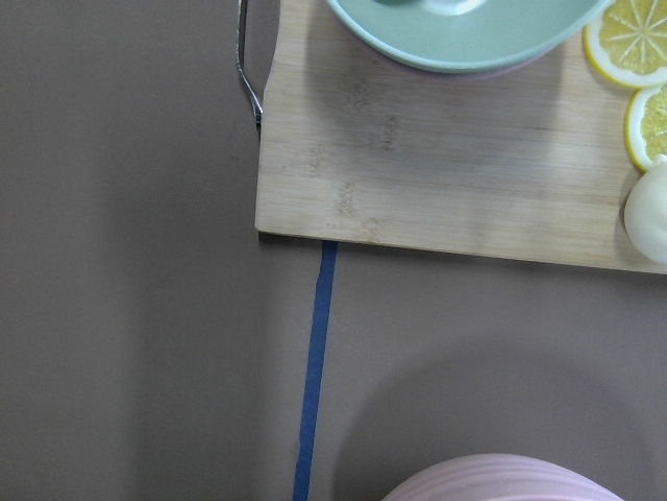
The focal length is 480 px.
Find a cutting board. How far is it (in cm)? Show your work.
Location: (438, 167)
Endpoints: (265, 114), (626, 151)
Apparent span = sqrt((626 - 265)**2 + (151 - 114)**2) = 363 px
True span ~ 20.1 cm
Depth = focal length * true span / apparent span = 480 * 20.1 / 363 = 26.6 cm
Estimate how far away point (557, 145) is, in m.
0.266
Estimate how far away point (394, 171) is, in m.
0.271
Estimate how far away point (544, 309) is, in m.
0.291
